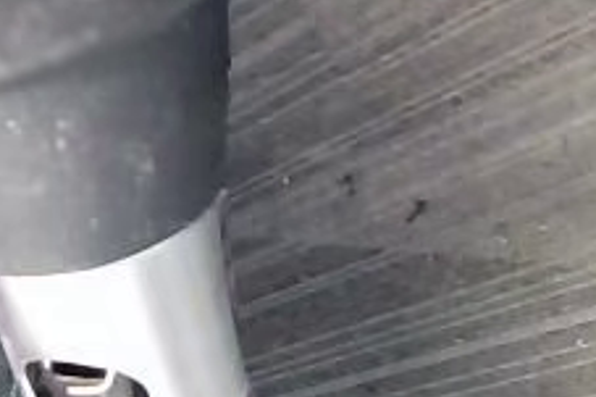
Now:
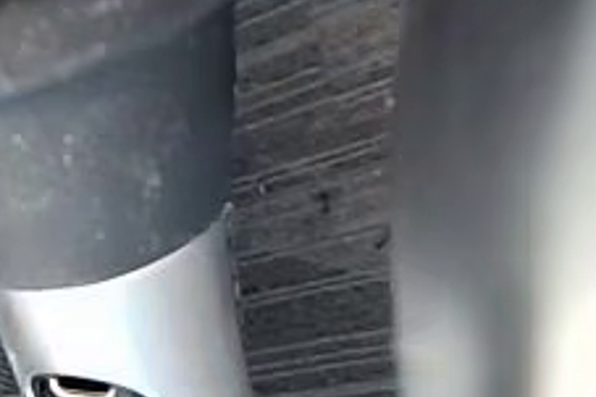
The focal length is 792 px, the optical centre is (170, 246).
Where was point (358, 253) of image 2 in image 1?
[391, 230]
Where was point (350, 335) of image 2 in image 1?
[395, 312]
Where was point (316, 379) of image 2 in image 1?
[370, 360]
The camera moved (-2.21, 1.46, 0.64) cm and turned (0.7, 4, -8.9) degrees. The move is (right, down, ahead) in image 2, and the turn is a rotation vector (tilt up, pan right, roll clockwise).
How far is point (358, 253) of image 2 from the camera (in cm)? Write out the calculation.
Match in image 1: (391, 230)
Lens distortion: small
Corrected for the turn = (391, 230) rotated by (-0.7, -4, 8.9) degrees = (332, 269)
Disparity in x = 332 − 358 = -26 px
Pixels from centre = 332 − 170 = 162 px
Depth = (focal length × move right − pixels from centre × move ahead) / disparity = (792 × (-2.21) − 162 × 0.64) / (-26) = (-1750.32 − 103.68) / (-26) = -1854 / (-26) = 71.3 cm
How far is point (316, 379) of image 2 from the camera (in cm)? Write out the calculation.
Match in image 1: (370, 360)
Lens distortion: small
Corrected for the turn = (370, 360) rotated by (-0.7, -4, 8.9) degrees = (292, 393)
Disparity in x = 292 − 316 = -24 px
Pixels from centre = 292 − 170 = 122 px
Depth = (focal length × move right − pixels from centre × move ahead) / disparity = (792 × (-2.21) − 122 × 0.64) / (-24) = (-1750.32 − 78.08) / (-24) = -1828.4 / (-24) = 76.2 cm
